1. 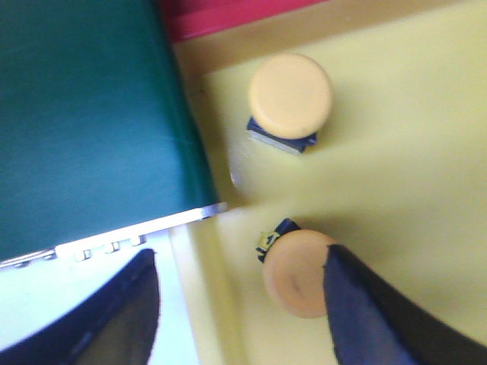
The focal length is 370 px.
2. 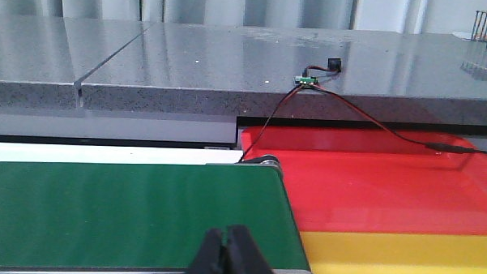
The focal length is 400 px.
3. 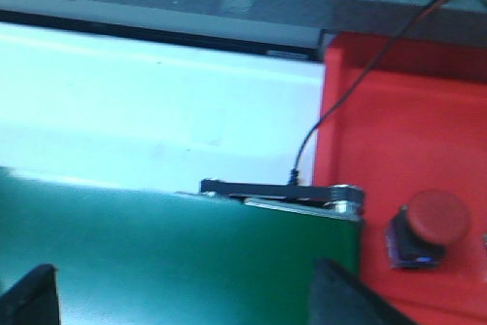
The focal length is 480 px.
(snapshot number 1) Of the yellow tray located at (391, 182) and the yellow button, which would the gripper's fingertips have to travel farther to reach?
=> yellow tray
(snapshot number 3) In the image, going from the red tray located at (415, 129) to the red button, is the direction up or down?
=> down
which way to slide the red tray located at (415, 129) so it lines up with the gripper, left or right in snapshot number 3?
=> left
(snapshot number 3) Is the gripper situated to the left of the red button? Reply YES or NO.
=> YES.
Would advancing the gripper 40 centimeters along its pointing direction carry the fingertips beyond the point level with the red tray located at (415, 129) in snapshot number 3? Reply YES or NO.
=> YES.
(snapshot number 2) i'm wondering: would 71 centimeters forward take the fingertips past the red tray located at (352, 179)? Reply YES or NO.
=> YES.
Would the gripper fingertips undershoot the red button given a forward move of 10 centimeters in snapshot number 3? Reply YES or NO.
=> YES.
